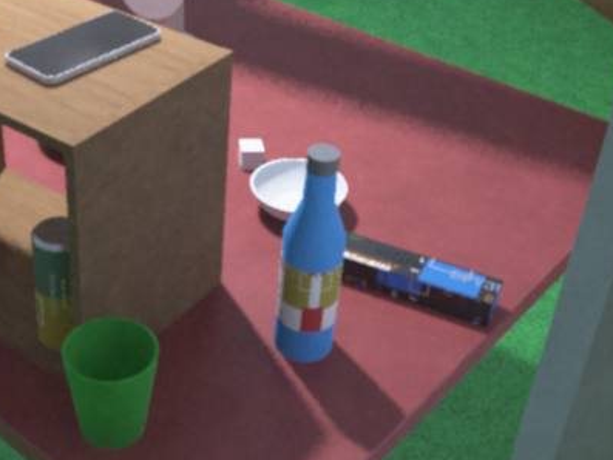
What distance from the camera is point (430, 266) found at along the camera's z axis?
1.142 meters

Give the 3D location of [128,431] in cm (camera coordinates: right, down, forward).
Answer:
(-16.0, 18.2, 92.3)

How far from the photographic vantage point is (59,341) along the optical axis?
99.9cm

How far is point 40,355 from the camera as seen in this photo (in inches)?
39.52

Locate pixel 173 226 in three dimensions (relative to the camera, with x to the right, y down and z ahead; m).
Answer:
(-0.130, -0.004, 1.004)

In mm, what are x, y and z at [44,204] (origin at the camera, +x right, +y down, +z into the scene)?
(-314, -30, 1208)

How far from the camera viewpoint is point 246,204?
49.80 inches

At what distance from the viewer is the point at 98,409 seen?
35.14 inches

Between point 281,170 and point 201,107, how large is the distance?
1.100 feet

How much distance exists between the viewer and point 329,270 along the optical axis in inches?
38.88

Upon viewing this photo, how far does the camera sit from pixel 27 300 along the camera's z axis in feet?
3.504

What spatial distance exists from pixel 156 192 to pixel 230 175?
1.200ft

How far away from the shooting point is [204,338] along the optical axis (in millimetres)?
1064

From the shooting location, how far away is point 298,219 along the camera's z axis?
968 millimetres

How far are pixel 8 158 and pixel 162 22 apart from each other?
31.9 centimetres
